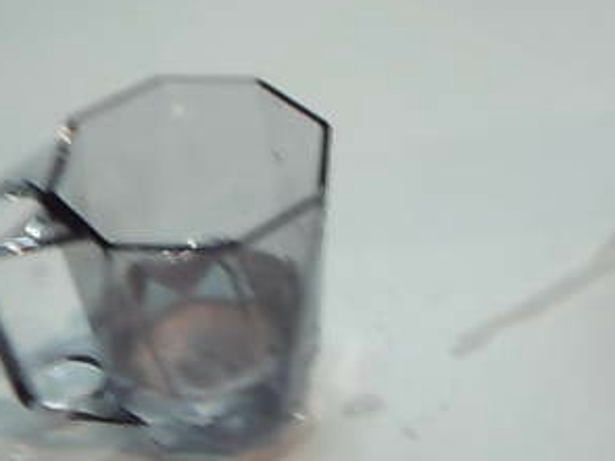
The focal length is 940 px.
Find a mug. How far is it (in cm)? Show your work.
Location: (176, 199)
Opposite edges: (128, 421), (148, 80)
Span in pixels = √((148 − 128)² + (421 − 80)²) = 342 px
Real span ≈ 10.7 cm
Depth = focal length × real span ÷ span in pixels = 940 × 10.7 ÷ 342 = 29.4 cm
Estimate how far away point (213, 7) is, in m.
0.52
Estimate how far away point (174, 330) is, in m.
0.25
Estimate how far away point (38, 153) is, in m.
0.43
